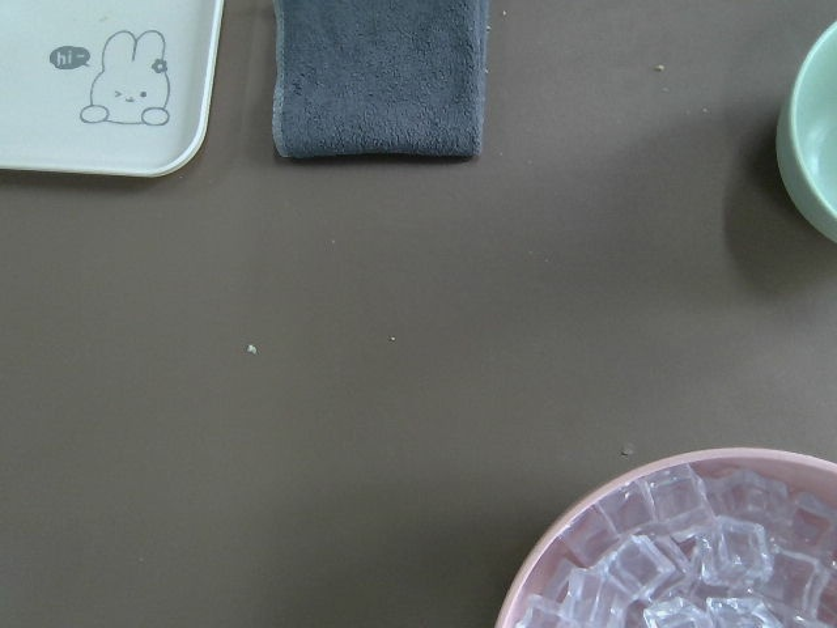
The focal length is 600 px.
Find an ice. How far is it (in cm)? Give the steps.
Pixel: (734, 555)
Endpoints: (696, 553), (769, 553)
Size in the image = 769 − 696 = 73 px
Physical size ≈ 3.1 cm
Distance = focal length × physical size ÷ size in the image = 600 × 3.1 ÷ 73 = 25.5 cm
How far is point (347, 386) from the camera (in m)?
0.35
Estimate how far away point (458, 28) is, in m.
0.35
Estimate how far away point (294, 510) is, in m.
0.34
